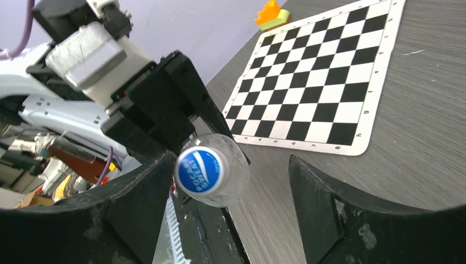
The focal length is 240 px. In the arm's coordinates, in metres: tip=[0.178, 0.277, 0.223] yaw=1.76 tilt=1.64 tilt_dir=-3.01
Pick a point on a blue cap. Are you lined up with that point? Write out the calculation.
Blue cap: pixel (199, 167)
Going straight down, the gripper lands at: (229, 159)
Offset right in the image ~ -0.013 m
Offset up in the image ~ -0.008 m
Image right, in the arm's axes = (cos(yaw), sin(yaw)) = (cos(1.76), sin(1.76)) = (-0.188, 0.982)
Image up, in the arm's axes = (-sin(yaw), cos(yaw)) = (-0.982, -0.188)
Move = offset right * image right + offset up * image up = -0.013 * (-0.188, 0.982) + (-0.008) * (-0.982, -0.188) = (0.010, -0.011) m
New position = tip + move = (0.178, 0.277) + (0.010, -0.011) = (0.188, 0.266) m
Length of the move = sqrt(0.010**2 + (-0.011)**2) = 0.015 m
Lined up (within 0.02 m)? 0.015 < 0.02, so yes
